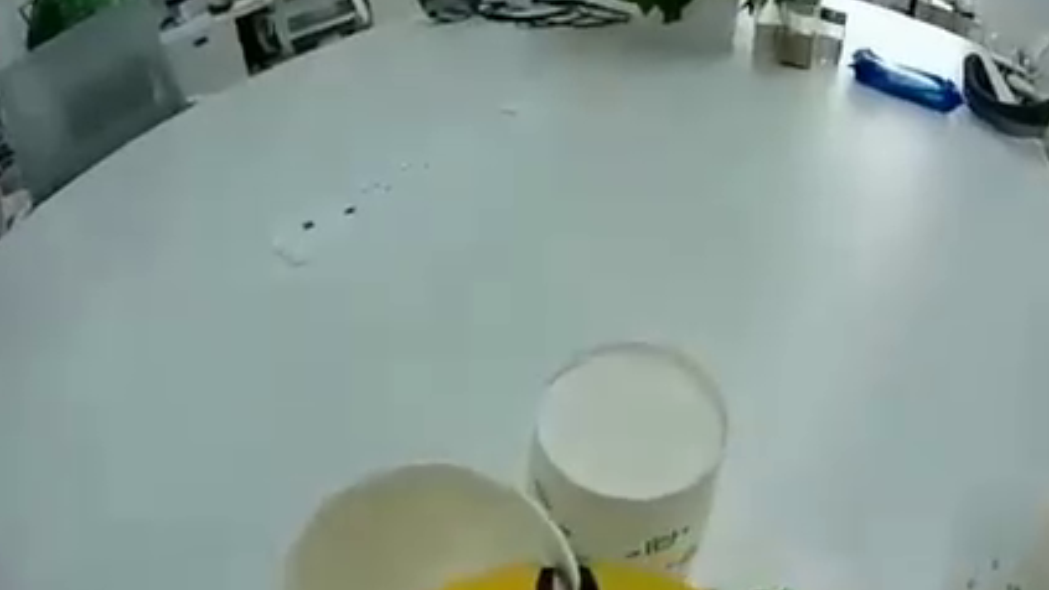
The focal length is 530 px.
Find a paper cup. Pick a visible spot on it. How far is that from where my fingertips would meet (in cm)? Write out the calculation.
Where the fingertips would meet: at (551, 520), depth ≈ 12.4 cm
Paper cup: at (628, 449), depth ≈ 13.1 cm
Forward = object depth − fingertip depth = 13.1 − 12.4 = 0.7 cm
Right of the fingertips ≈ 2.0 cm
Down from the fingertips ≈ -1.7 cm
Distance = √(forward² + right² + down²) = √(0.7² + 2.0² + (-1.7)²) = 2.7 cm
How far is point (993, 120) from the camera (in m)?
0.54
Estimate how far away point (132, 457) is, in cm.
21.4
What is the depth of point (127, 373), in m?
0.26
